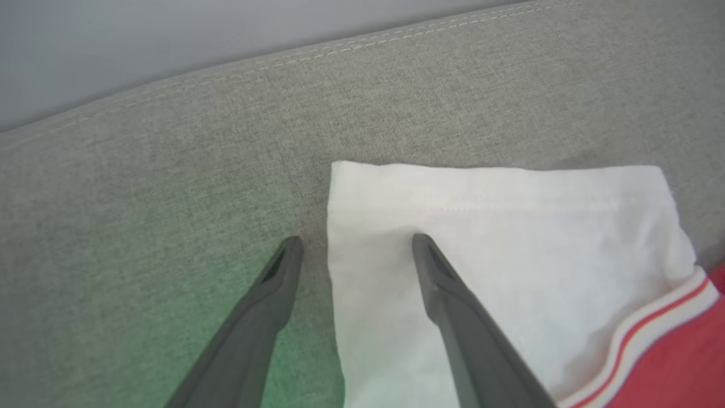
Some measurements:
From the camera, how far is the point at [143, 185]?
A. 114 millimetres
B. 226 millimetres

A

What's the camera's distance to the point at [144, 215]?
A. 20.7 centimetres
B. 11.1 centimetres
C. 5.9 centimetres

B

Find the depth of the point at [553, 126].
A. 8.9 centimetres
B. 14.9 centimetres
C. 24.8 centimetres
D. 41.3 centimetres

B

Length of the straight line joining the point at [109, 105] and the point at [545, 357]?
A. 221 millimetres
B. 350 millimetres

A

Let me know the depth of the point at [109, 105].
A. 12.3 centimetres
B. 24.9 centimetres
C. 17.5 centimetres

A

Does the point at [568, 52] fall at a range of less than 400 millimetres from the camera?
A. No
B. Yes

B

